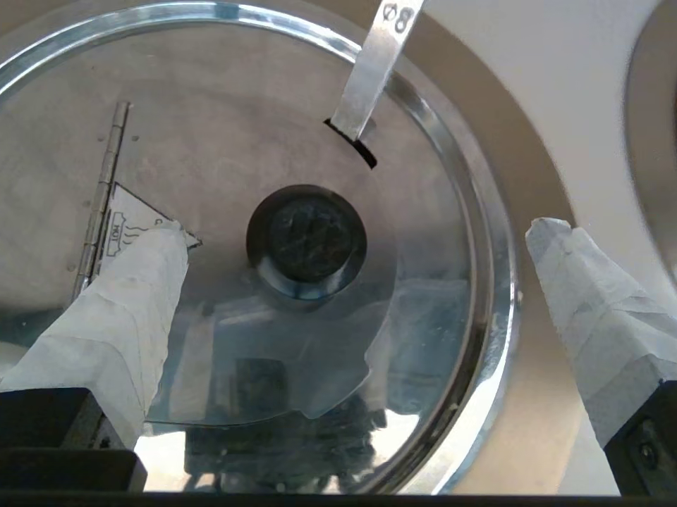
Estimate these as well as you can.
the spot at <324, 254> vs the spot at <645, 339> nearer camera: the spot at <645, 339>
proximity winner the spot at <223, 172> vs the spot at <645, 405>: the spot at <645, 405>
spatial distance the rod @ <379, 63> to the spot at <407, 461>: 15.7 cm
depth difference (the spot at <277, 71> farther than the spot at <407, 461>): 4.8 cm
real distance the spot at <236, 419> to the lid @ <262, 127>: 12.4 cm
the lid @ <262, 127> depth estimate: 20.5 cm
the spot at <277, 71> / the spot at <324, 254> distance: 10.1 cm
